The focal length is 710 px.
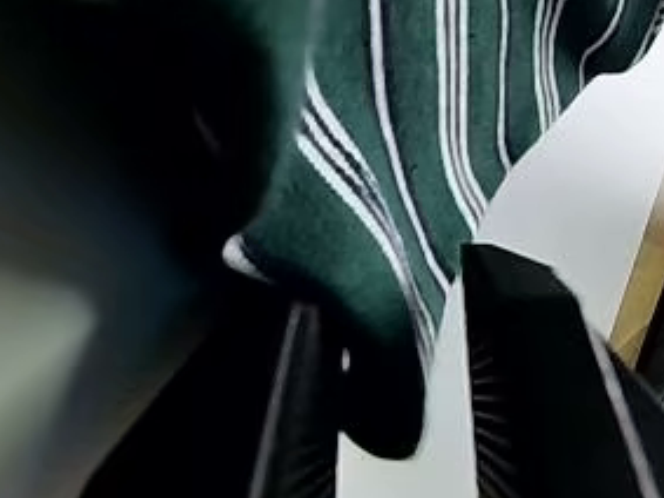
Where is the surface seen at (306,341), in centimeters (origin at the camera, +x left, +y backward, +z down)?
(0.3, -7.7, 1.0)

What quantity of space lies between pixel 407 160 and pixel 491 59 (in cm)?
2.9

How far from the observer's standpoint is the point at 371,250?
8.4cm

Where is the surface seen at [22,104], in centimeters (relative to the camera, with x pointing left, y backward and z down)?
(2.8, -6.8, -1.3)

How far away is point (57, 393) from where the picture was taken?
82 millimetres

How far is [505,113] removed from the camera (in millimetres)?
120

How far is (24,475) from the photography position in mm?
83

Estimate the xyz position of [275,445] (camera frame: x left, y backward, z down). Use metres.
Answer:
(0.005, -0.067, 0.018)

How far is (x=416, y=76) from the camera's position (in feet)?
0.30

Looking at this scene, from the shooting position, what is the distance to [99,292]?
3.15 inches

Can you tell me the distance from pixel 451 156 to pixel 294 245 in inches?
1.46

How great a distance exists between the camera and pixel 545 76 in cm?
13.2

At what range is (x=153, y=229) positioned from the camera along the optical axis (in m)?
0.08

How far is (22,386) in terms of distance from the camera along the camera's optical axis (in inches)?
3.09
